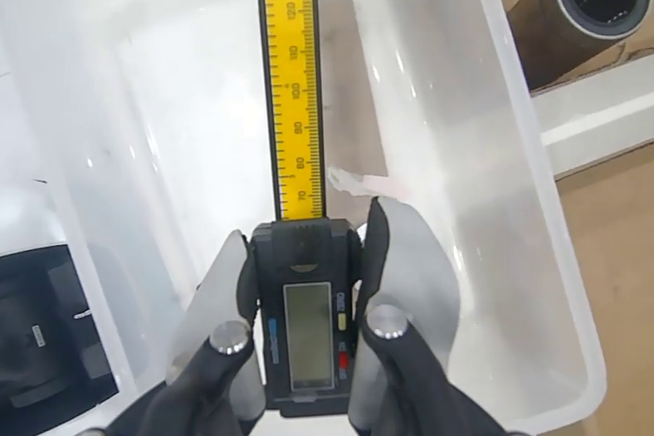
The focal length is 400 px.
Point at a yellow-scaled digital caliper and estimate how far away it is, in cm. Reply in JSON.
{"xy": [285, 67], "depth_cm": 11.1}
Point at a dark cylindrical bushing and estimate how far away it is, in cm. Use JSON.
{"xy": [588, 6], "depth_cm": 19.6}
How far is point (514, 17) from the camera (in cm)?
21.8
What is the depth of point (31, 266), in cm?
69.9
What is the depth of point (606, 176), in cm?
25.1
